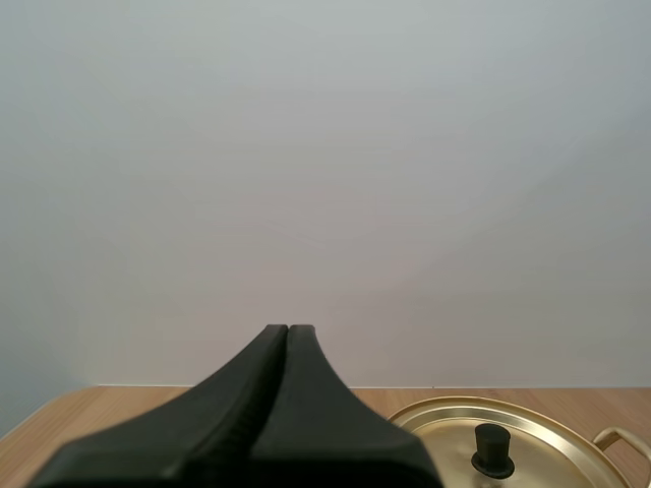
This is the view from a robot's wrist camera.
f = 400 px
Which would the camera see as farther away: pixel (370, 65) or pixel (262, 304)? pixel (262, 304)
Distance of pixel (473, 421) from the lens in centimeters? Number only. 31.1
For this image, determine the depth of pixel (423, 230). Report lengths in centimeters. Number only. 45.2
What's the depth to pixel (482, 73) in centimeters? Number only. 41.4
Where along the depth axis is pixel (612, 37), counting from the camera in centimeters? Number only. 40.8
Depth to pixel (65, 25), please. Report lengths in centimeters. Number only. 40.3
